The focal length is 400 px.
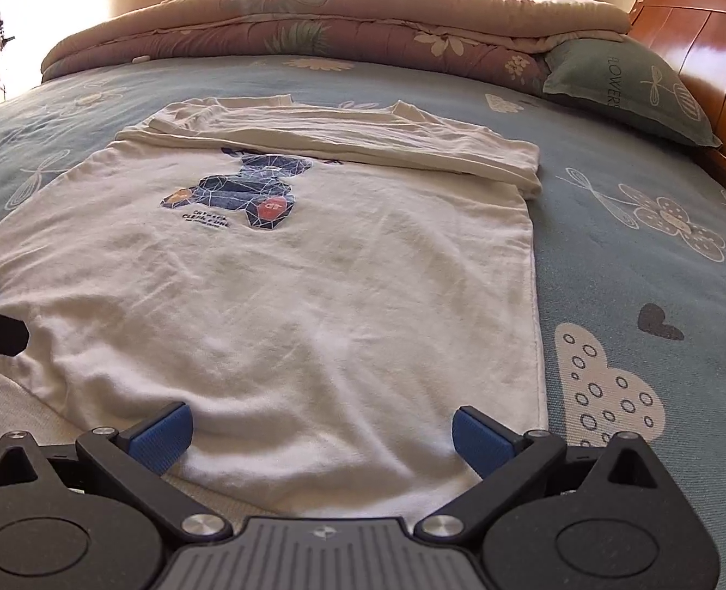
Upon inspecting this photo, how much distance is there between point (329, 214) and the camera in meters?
0.272

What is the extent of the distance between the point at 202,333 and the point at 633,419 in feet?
0.731

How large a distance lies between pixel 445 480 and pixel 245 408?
8.5cm

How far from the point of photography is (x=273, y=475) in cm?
13.2

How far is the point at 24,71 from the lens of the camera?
48.26 inches

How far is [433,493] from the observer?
13.6 centimetres

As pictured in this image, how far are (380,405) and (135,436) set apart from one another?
0.100 metres

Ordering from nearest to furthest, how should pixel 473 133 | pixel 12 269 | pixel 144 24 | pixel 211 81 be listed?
pixel 12 269
pixel 473 133
pixel 211 81
pixel 144 24

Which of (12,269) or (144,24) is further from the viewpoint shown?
(144,24)

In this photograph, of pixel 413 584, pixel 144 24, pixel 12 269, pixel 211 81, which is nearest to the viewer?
pixel 413 584

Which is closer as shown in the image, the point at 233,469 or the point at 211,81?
the point at 233,469

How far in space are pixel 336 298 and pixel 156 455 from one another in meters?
0.130

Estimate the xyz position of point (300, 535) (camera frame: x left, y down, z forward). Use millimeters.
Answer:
(9, 36, 52)

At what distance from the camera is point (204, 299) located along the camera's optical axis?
7.90 inches

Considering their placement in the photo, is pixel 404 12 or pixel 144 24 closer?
pixel 404 12

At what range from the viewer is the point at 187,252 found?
228mm

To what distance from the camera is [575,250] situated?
0.918 feet

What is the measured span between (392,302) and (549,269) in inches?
4.75

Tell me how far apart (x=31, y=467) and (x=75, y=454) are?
0.016 m

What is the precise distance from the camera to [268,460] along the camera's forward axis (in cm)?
13.9

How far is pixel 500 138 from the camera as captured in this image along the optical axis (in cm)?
42.1

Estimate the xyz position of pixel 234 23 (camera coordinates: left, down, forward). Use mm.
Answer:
(329, -750, 889)

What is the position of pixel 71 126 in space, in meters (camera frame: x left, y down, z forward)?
(0.425, -0.260, 0.451)
